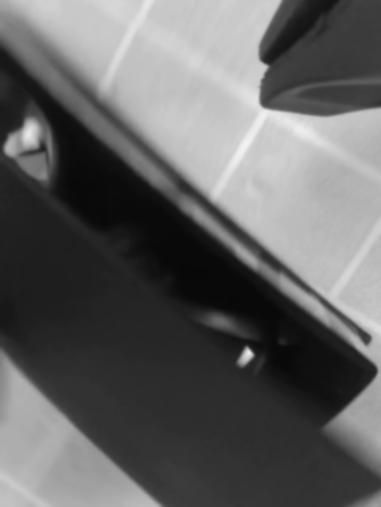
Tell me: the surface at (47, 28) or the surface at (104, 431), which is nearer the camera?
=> The surface at (104, 431).
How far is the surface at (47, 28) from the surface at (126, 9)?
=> 2.7 cm.
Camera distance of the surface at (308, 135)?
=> 15.2 cm.
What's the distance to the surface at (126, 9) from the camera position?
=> 15.5 cm.
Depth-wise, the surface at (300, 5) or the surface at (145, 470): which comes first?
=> The surface at (300, 5).
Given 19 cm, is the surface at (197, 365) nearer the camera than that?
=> Yes.
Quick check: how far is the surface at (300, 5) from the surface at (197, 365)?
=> 8.5 cm.
